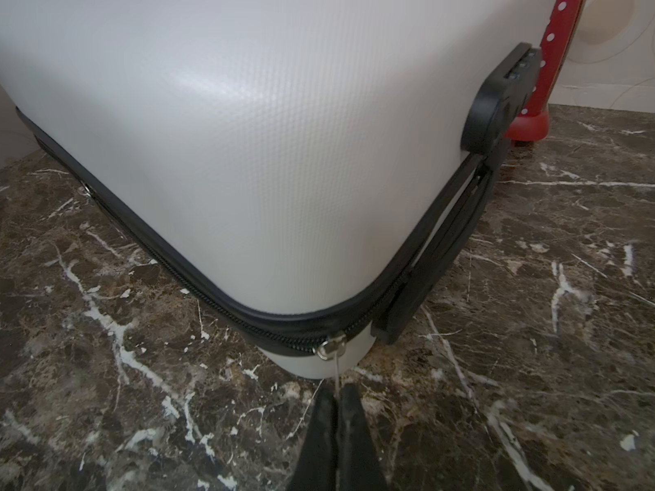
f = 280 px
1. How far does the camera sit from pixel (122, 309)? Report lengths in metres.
Its depth is about 0.274 metres.
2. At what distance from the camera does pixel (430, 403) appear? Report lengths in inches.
7.5 inches, roughly.
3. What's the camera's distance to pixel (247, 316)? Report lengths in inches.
I'd estimate 4.5 inches.
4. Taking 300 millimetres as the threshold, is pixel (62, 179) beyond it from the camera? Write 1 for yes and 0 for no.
1
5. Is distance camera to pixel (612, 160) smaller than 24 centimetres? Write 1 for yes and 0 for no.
0
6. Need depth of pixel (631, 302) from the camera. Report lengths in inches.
About 8.5 inches.
